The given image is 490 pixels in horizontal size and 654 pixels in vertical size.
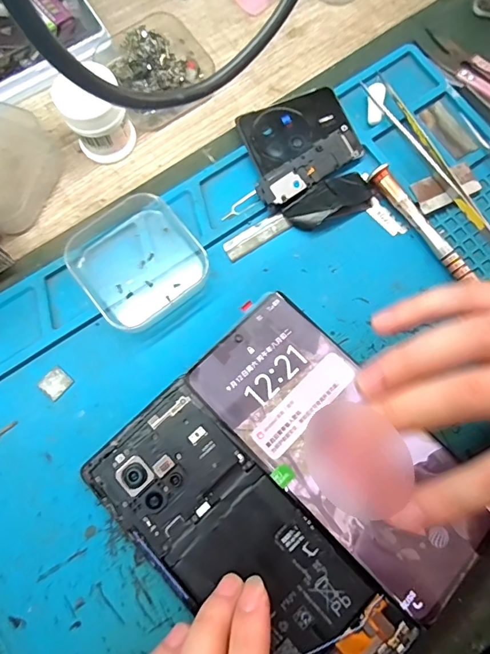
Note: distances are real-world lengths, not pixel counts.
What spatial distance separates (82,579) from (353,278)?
0.209 meters

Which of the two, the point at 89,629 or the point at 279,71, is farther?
the point at 279,71

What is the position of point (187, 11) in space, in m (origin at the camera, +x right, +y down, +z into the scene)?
(-0.039, -0.212, 0.290)

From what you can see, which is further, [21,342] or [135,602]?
[21,342]

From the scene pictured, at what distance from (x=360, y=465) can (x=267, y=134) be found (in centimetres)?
19.2

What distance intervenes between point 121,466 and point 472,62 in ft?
1.048

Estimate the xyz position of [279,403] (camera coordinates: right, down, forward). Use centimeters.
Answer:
(1.8, 4.0, 22.2)

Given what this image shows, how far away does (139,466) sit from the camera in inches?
8.48

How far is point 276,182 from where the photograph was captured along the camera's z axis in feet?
0.803

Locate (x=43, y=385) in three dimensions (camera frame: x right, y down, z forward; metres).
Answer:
(-0.106, 0.031, 0.228)

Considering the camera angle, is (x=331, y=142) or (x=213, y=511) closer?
(x=213, y=511)

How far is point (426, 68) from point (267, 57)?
3.97 inches

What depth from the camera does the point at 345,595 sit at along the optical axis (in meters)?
0.202

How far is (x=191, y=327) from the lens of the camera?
23.6cm

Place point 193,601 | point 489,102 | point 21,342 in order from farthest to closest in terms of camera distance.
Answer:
point 489,102
point 21,342
point 193,601

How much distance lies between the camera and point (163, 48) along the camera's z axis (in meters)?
0.267

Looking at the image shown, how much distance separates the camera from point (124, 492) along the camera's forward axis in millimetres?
212

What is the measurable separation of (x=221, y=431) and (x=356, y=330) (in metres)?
0.091

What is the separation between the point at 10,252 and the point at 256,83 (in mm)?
184

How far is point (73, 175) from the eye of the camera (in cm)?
26.3

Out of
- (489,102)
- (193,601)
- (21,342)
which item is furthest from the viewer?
(489,102)

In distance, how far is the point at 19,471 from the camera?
0.220m

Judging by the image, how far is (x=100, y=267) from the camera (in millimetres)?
239
